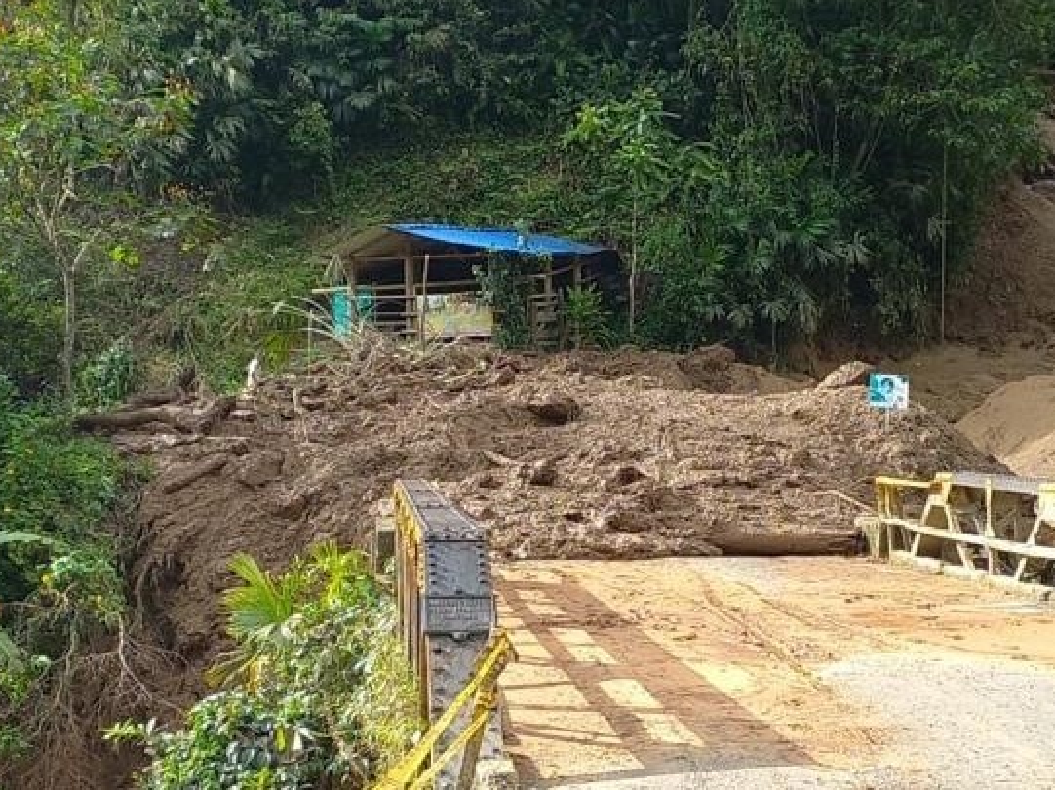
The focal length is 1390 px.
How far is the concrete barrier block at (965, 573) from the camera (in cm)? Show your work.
Edges: (942, 568), (989, 578)
Actual size: about 39.6 cm
Size in the image = sqrt((989 - 942)^2 + (578 - 568)^2) = 48 px
Distance from the camera = focal length * actual size / size in the image = 1390 * 39.6 / 48 = 1146.8 cm
